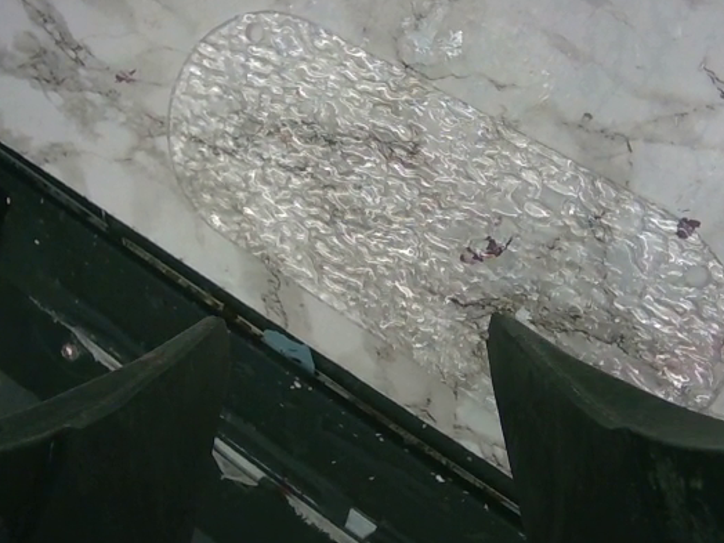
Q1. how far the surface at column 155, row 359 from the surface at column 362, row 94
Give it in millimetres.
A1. Looks like 181 mm.

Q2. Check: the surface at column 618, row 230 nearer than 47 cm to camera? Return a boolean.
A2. true

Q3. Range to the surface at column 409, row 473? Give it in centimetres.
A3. The camera is 28.1 cm from the surface at column 409, row 473.

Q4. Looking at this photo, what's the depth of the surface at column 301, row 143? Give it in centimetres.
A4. Estimated at 26.9 cm.

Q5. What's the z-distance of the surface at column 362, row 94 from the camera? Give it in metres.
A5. Around 0.254 m.

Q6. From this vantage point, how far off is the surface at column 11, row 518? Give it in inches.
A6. It's roughly 2.5 in from the lens.

